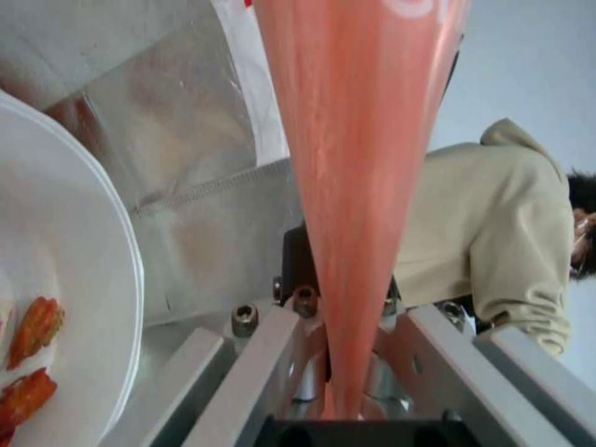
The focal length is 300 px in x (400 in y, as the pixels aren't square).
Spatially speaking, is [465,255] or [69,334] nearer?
[69,334]

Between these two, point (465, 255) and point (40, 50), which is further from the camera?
point (465, 255)

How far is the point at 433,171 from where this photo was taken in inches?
31.58

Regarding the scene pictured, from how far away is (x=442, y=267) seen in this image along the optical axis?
78.7 centimetres

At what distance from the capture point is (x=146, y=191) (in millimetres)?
310

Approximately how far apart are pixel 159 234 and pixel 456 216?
0.699 meters

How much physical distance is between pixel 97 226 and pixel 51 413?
136 mm

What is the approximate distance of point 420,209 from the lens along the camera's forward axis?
79.4 centimetres

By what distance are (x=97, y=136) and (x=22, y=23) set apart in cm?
8.1

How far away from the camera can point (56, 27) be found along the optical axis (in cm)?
24.1

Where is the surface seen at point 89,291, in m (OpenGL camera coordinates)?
(-0.213, -0.051, -0.304)

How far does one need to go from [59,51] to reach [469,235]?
0.810m

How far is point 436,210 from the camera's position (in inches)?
30.72

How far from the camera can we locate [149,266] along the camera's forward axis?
0.340 metres

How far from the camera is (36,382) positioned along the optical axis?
0.278 metres

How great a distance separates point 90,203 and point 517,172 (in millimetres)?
842

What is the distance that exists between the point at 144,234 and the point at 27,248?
0.336ft

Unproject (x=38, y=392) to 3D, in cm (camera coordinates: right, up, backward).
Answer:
(-24.2, -11.7, -27.7)

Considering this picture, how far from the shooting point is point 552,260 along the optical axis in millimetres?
650

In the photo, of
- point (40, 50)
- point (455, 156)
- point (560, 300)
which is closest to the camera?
point (40, 50)

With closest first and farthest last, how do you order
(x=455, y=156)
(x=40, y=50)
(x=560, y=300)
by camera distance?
(x=40, y=50)
(x=560, y=300)
(x=455, y=156)

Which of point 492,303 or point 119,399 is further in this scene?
point 492,303

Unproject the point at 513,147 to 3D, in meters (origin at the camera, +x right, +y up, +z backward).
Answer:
(0.544, 0.148, -0.761)
